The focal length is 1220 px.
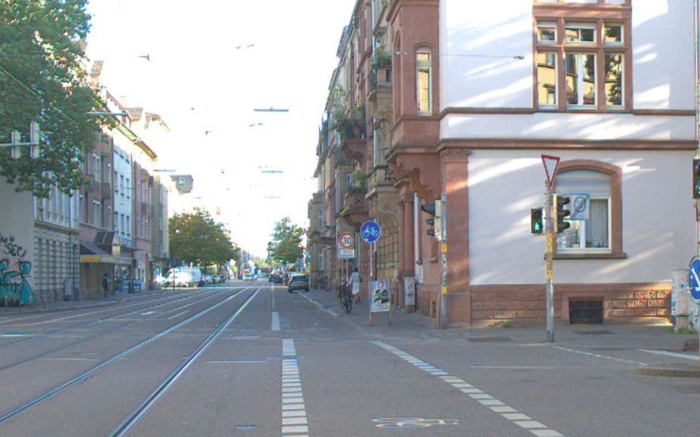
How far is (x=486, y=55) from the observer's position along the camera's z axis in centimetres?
3312

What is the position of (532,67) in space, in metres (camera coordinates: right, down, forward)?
(4.97, -3.95, 33.17)

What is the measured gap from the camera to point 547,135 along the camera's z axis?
3309 centimetres

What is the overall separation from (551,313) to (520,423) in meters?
21.2

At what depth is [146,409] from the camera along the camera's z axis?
580 inches

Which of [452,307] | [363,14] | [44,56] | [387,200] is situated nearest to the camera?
[452,307]

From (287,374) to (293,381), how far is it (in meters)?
1.48

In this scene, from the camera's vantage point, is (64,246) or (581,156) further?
(64,246)

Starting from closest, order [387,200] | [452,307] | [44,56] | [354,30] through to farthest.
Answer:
[452,307] < [387,200] < [44,56] < [354,30]

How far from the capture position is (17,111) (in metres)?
58.5

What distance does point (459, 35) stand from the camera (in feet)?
109

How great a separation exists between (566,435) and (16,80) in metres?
52.7

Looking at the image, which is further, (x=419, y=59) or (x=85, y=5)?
(x=85, y=5)

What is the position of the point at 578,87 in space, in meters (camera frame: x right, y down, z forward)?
(6.34, -3.47, 33.53)

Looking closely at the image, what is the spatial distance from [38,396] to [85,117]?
44729 millimetres

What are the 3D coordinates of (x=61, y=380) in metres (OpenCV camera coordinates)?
(-4.38, 2.36, 19.05)

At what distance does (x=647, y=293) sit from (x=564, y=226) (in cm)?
671

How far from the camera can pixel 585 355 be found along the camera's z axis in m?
22.6

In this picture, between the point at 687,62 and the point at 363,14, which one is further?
the point at 363,14

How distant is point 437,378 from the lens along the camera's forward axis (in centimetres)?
1707

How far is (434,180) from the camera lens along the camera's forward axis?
34491mm

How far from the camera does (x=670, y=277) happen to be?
33178 mm

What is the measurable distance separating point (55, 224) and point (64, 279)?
4.37 metres
